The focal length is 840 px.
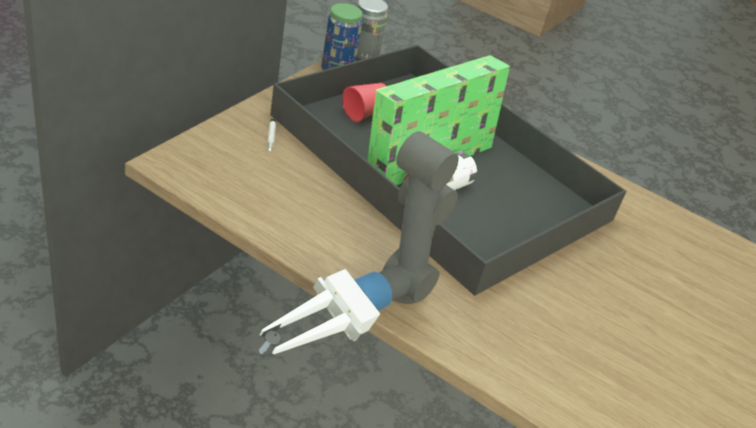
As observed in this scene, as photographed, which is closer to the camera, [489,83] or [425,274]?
[425,274]

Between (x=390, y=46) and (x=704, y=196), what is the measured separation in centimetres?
145.2

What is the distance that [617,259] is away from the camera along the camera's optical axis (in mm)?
1555

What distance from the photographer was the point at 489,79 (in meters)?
1.627

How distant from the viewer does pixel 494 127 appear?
5.665 ft

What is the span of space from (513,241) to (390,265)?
1.080 feet

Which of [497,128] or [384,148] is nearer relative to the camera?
[384,148]

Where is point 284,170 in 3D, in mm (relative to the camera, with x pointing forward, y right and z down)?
(1587, -176, -82)

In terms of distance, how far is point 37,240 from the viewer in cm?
242.4

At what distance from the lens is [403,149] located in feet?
3.909

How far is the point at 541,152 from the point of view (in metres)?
1.723

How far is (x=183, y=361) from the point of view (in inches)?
85.86

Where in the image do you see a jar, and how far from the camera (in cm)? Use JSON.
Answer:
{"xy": [341, 36], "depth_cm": 181.0}

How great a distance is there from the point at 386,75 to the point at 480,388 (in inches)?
33.95

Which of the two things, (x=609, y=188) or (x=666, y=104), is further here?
(x=666, y=104)

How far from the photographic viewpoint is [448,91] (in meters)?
1.558

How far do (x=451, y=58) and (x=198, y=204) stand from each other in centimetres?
242.3

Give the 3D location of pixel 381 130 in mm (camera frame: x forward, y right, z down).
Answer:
(1528, 6, -152)

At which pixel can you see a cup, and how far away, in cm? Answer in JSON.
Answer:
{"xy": [360, 101], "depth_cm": 177.9}
